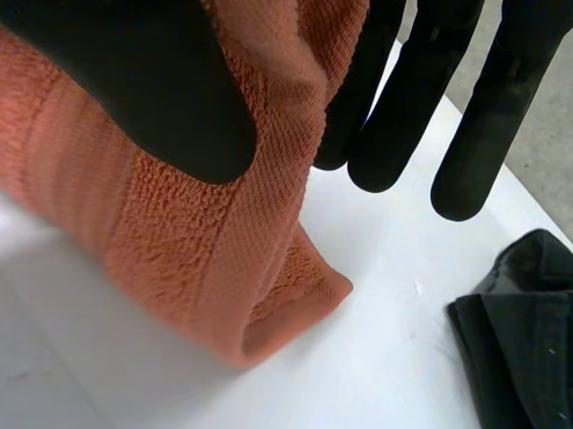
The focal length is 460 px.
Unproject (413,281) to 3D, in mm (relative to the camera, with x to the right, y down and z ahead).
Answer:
(74, 39, 262)

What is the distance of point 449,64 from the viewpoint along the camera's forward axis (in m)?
0.123

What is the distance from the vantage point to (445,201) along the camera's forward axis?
0.115 metres

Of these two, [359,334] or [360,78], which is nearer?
[360,78]

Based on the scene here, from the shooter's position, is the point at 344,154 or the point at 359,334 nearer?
the point at 344,154

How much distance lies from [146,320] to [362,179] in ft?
0.270

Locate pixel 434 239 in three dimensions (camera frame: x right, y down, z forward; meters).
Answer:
(0.101, 0.017, 0.305)

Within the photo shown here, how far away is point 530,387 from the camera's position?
0.627 ft

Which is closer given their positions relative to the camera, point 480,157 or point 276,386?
point 480,157

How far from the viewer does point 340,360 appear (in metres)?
0.195

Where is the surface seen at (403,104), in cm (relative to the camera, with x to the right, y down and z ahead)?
(3.3, -3.1, 12.5)

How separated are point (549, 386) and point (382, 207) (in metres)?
0.141

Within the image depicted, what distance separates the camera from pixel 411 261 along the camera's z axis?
273 mm

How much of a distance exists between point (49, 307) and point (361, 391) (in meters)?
0.125

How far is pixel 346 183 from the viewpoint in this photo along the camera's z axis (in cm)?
28.4

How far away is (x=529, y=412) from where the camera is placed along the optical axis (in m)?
0.193

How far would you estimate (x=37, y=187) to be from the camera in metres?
0.133

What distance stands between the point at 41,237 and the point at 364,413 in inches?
5.42

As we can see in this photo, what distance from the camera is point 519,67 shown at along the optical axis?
0.109m

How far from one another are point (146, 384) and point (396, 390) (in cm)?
11.6

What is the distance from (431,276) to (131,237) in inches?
7.92
